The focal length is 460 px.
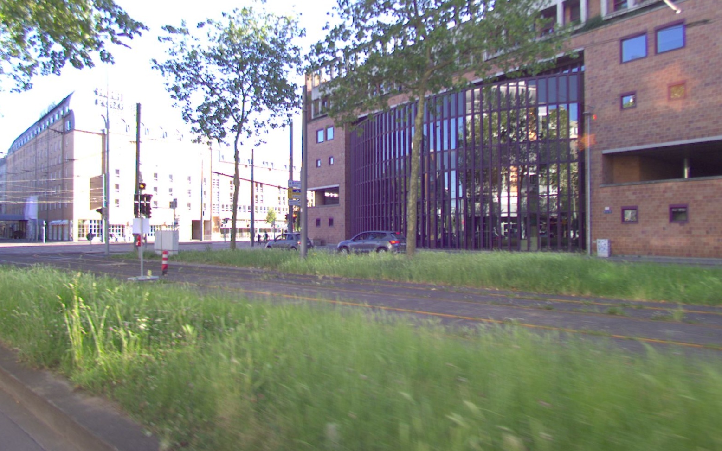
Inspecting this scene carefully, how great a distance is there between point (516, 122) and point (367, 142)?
14.4 m

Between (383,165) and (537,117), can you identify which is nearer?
(537,117)

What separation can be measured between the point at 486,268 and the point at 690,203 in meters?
20.2

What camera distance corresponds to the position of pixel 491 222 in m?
33.1

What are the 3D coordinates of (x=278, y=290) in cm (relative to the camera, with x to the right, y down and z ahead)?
(-200, 152, 1108)

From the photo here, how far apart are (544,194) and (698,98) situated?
369 inches

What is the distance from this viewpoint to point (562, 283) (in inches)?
440

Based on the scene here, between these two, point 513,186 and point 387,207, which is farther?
point 387,207

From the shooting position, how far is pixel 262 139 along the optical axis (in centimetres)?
2262

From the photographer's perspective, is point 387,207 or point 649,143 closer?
point 649,143

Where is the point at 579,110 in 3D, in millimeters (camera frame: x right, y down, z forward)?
(14089, -7281, 31125)

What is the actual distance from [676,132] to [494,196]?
416 inches

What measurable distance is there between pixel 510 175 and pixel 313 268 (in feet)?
68.4

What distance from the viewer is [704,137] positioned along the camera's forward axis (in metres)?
25.8

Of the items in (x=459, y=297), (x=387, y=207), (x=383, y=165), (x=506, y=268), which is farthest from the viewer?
(x=387, y=207)

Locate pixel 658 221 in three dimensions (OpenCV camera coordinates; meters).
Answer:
(16.63, -0.20, 27.43)

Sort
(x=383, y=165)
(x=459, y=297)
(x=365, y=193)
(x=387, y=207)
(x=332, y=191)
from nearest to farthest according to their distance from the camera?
(x=459, y=297) < (x=383, y=165) < (x=365, y=193) < (x=387, y=207) < (x=332, y=191)

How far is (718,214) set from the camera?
2544cm

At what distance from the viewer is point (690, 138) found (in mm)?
26258

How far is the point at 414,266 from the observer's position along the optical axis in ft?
45.5

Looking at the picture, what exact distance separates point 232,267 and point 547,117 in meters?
23.5

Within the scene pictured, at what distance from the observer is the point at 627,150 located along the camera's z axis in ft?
97.0

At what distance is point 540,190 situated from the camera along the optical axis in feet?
104
